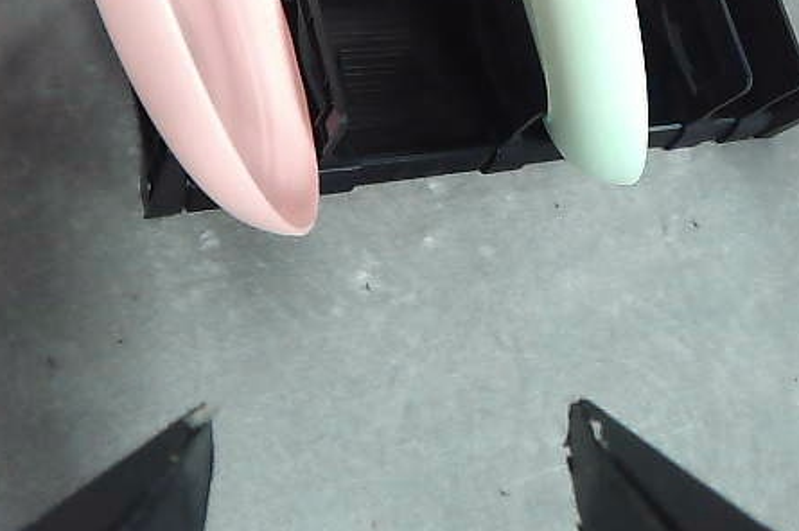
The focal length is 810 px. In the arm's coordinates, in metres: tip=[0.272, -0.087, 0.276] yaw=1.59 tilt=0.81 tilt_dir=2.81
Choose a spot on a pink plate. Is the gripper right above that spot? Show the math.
Pink plate: at (227, 49)
Going straight down, the gripper lands at: (198, 524)
Gap right in the picture: about -0.011 m (measured parallel to the ground, though from here the point appears right of the landing spot)
Gap up in the picture: about 0.194 m
Picture right, in the arm's axes = (cos(yaw), sin(yaw)) = (cos(1.59), sin(1.59)) = (-0.019, 1.000)
Picture up, in the arm's axes = (-sin(yaw), cos(yaw)) = (-1.000, -0.019)
Move = gap right * picture right + gap up * picture up = -0.011 * (-0.019, 1.000) + 0.194 * (-1.000, -0.019) = (-0.194, -0.015) m
New position = tip + move = (0.272, -0.087) + (-0.194, -0.015) = (0.078, -0.102) m
Distance to move = sqrt((-0.194)^2 + (-0.015)^2) = 0.195 m
Lined up (within 0.02 m)? 0.195 >= 0.02, so no
